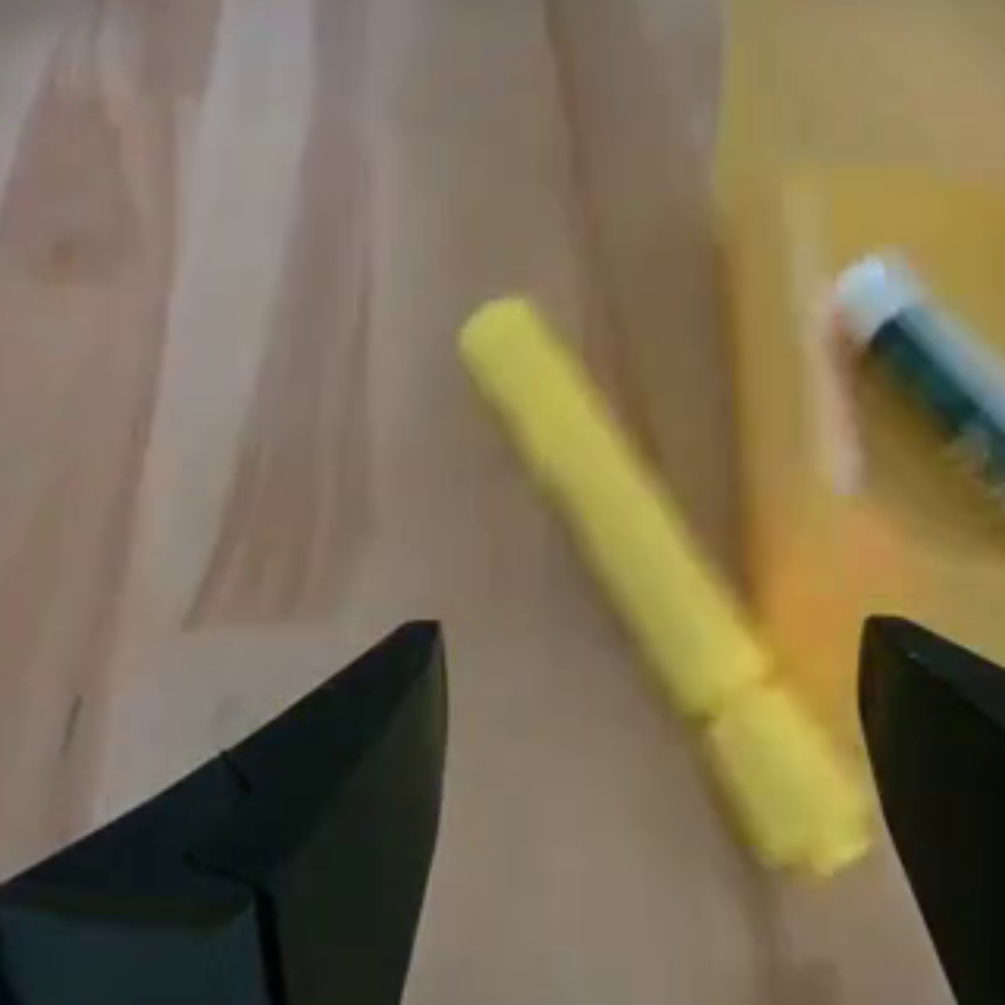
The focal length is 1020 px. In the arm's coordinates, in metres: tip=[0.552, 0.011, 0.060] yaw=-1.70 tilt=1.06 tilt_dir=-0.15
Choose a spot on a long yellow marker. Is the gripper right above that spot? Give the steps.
Long yellow marker: pixel (787, 778)
Where the gripper would land: (625, 892)
Error right in the image ~ 0.024 m
Error up in the image ~ 0.013 m
Image right, in the arm's axes = (cos(yaw), sin(yaw)) = (cos(-1.70), sin(-1.70)) = (-0.129, -0.992)
Image up, in the arm's axes = (-sin(yaw), cos(yaw)) = (0.992, -0.129)
Move = error right * image right + error up * image up = 0.024 * (-0.129, -0.992) + 0.013 * (0.992, -0.129) = (0.010, -0.025) m
New position = tip + move = (0.552, 0.011) + (0.010, -0.025) = (0.562, -0.014) m
Length of the move = sqrt(0.010**2 + (-0.025)**2) = 0.027 m
Lined up (within 0.02 m)? 0.027 >= 0.02, so no
